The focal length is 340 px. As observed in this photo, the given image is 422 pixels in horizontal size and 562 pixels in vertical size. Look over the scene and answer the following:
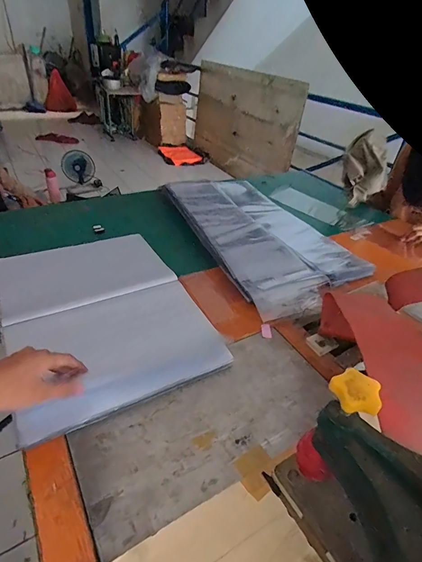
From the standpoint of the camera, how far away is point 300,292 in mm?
683

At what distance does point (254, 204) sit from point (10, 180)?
170.9 centimetres

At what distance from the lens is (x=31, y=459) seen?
429 millimetres

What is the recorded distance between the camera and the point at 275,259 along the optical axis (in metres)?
0.745

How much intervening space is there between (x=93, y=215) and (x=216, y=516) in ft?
2.843

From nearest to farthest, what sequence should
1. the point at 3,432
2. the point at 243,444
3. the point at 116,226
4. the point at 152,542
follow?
the point at 152,542 → the point at 243,444 → the point at 116,226 → the point at 3,432

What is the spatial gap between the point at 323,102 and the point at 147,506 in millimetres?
2760

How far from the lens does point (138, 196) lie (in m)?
1.084

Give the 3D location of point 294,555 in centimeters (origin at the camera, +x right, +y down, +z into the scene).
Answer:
(9.2, 30.1, 36.9)

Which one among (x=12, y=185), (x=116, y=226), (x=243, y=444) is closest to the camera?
(x=243, y=444)

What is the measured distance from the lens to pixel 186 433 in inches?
18.67

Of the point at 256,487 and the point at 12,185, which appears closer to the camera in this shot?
the point at 256,487

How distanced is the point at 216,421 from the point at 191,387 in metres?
0.066

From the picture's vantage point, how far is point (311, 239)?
3.020ft

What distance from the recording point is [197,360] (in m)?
0.556

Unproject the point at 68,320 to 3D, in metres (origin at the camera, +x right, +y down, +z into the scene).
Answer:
(-0.256, 0.071, 0.604)

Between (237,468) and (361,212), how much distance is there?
1050 millimetres

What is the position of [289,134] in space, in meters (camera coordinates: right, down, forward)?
(0.611, -1.136, 2.611)

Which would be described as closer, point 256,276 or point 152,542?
point 152,542

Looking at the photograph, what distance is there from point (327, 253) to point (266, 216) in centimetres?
23.8

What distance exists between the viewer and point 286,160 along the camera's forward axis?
2.676m

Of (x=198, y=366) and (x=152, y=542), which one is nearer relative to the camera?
(x=152, y=542)

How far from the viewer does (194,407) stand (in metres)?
0.506
